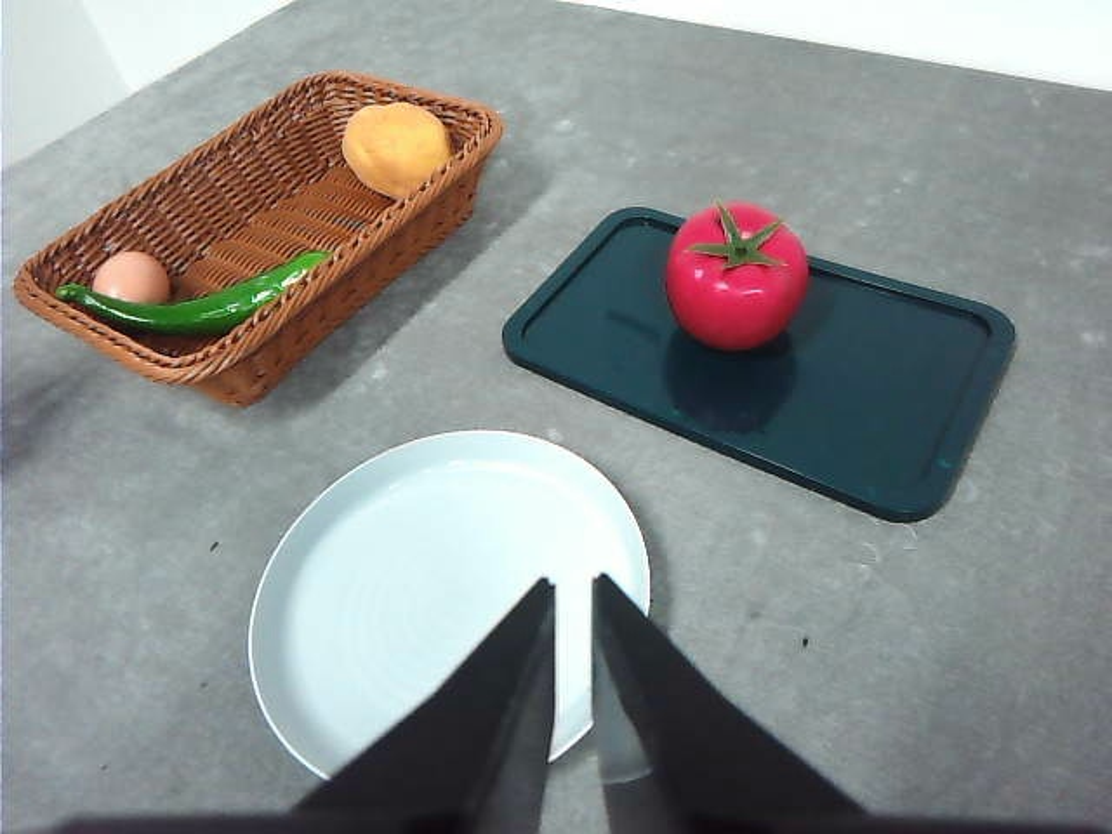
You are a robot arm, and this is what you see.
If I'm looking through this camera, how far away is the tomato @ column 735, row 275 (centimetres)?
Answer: 41.5 centimetres
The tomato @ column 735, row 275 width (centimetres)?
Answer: 7.6 centimetres
